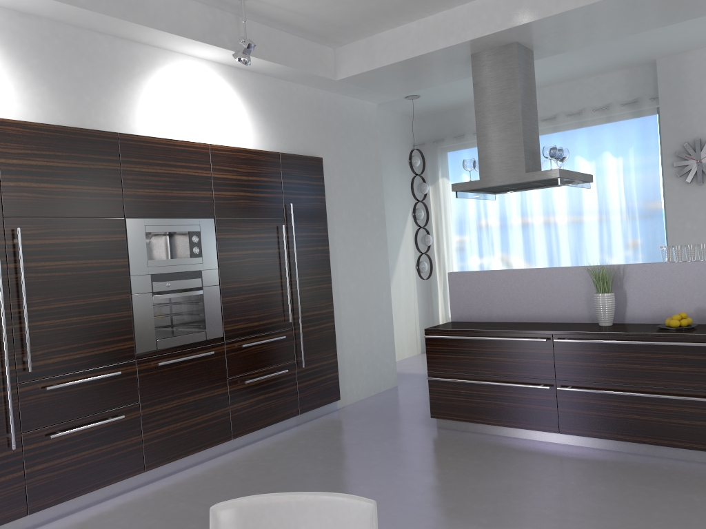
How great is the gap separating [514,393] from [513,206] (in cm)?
404

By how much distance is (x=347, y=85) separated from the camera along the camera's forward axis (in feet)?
19.8

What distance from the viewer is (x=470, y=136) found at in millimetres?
8505

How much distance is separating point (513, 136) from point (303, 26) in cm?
201

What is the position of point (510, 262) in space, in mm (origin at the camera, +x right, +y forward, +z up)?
(2142, 8314, 23)

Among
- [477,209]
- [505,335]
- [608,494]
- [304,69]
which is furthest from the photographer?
[477,209]

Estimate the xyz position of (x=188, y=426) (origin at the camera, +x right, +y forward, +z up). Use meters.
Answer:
(-1.24, 4.62, -1.23)

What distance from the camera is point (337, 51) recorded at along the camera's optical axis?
5.82 m

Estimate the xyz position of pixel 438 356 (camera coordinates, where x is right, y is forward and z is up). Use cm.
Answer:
(72, 511, -77)

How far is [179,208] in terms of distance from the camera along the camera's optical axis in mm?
4650

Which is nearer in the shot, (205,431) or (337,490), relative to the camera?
(337,490)

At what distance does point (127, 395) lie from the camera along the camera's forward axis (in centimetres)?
423

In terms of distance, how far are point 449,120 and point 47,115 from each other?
6009 millimetres

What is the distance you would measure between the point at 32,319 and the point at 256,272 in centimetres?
190

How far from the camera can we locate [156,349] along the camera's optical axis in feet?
14.5

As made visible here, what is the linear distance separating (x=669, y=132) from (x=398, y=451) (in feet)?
16.2

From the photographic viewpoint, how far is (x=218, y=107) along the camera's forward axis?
200 inches

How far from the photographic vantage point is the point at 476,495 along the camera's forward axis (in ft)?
12.3

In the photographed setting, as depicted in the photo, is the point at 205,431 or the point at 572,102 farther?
the point at 572,102

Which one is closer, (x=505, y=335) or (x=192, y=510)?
(x=192, y=510)

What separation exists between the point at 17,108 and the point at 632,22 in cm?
453

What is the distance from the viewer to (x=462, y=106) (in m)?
8.64

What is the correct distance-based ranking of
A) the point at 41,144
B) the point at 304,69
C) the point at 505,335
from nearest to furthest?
the point at 41,144 → the point at 505,335 → the point at 304,69
